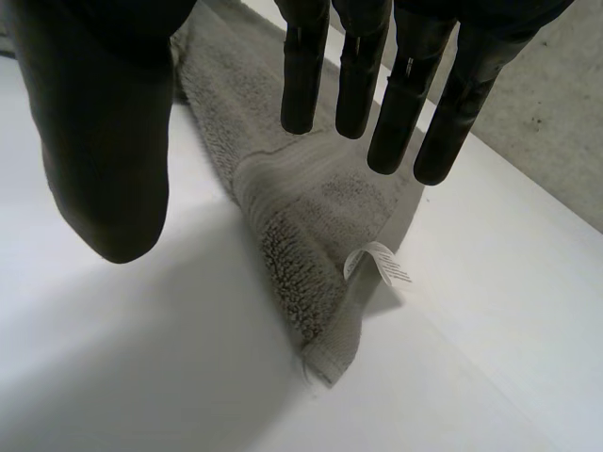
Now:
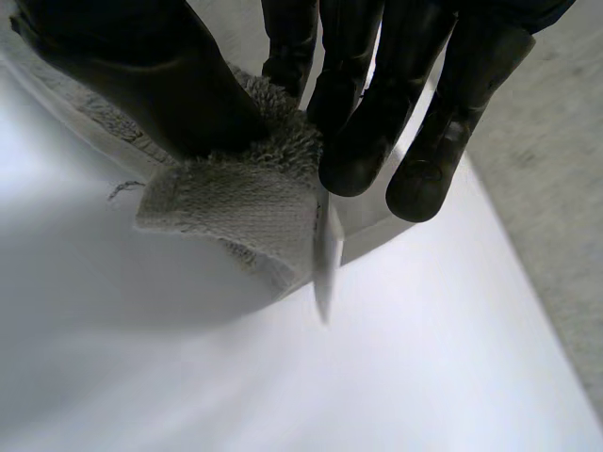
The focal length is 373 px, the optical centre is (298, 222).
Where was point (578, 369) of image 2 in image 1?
out of view
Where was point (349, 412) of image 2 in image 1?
[522, 322]
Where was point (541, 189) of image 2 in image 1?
[560, 142]
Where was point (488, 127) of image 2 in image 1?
[491, 112]
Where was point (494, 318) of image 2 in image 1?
[580, 252]
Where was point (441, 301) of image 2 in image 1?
[533, 243]
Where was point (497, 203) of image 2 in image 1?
[528, 169]
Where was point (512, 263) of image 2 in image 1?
[565, 211]
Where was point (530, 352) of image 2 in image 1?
out of view
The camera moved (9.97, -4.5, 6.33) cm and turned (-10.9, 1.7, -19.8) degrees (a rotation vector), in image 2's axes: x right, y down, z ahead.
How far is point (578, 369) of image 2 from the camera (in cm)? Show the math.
Match in image 1: out of view, so can't triangulate
Depth ≈ 54.5 cm
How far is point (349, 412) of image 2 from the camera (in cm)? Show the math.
Match in image 1: (522, 322)
Lens distortion: small
Corrected for the turn = (522, 322) rotated by (10.9, -1.7, 19.8) degrees = (465, 312)
Shift in x = 465 − 349 = 116 px
Pixels from centre = 465 − 298 = 167 px
Depth = (focal length × move right − pixels from centre × move ahead) ÷ shift = (373 × 9.97 − 167 × 6.33) ÷ 116 = (3718.81 − 1057.11) ÷ 116 = 2661.7 ÷ 116 = 22.9 cm
